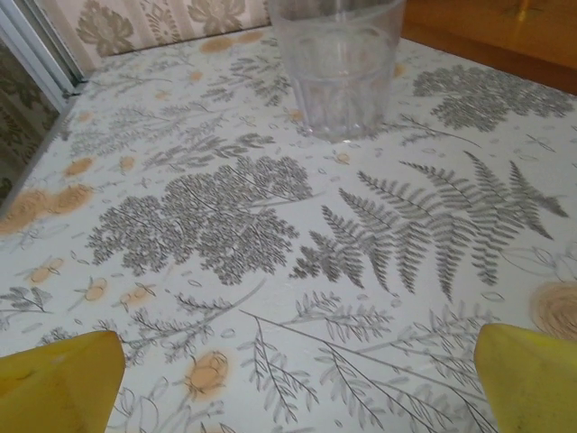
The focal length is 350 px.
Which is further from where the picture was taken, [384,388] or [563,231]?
[563,231]

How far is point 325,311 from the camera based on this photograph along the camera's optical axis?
0.181 m

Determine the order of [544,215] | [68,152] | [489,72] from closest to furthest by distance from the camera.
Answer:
[544,215] < [489,72] < [68,152]

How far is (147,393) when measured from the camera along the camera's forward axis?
169mm

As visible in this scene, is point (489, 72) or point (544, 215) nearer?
point (544, 215)

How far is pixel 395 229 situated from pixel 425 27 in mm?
229

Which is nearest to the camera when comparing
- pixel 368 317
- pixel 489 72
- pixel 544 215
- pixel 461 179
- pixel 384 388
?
pixel 384 388

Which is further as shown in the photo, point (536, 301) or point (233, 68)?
point (233, 68)

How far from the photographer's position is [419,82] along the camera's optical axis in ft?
0.967

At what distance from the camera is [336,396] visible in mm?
155

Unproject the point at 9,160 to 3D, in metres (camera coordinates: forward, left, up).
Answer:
(0.376, 0.305, 0.062)

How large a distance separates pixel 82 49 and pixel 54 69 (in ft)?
0.140

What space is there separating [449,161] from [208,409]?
0.670 feet

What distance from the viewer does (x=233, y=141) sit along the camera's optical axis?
28.5 centimetres

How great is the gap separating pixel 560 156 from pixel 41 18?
1.762ft

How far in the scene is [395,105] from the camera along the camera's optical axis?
0.281m

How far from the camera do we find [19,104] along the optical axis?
401 mm

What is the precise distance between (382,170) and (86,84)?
401 mm

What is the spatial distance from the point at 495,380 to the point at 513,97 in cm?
25.0

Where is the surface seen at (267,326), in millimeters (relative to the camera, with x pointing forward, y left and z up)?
(181, 13, -56)

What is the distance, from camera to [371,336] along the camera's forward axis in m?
0.169

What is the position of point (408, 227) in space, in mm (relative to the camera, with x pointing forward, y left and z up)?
(205, -69, -6)

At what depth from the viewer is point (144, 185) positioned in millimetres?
268
